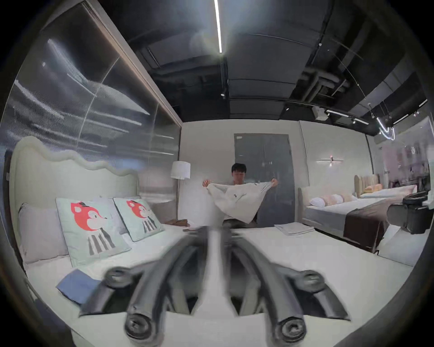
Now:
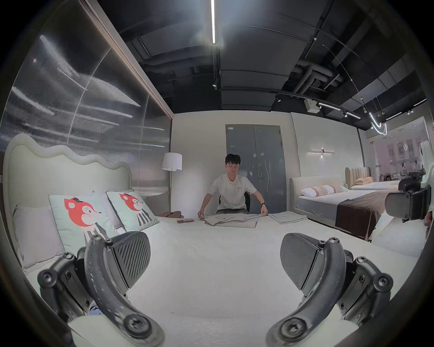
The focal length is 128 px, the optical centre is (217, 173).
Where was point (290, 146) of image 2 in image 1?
[299, 154]
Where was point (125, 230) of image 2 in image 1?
[129, 236]
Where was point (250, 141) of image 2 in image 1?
[258, 150]
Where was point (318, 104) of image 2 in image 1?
[326, 111]
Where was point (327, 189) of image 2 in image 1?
[336, 198]
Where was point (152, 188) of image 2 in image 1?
[160, 196]
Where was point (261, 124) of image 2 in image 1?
[270, 133]
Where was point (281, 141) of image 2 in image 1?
[289, 150]
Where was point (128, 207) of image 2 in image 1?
[135, 214]
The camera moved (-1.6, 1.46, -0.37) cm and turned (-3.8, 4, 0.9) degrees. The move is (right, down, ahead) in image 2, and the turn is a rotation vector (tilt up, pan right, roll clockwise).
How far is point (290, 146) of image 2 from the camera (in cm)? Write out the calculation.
Same point in image 1: (299, 154)
Lens distortion: too large to triangulate
Depth: about 292.0 cm
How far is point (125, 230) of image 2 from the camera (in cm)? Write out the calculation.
Same point in image 1: (129, 236)
Lens distortion: too large to triangulate
Depth: about 74.6 cm
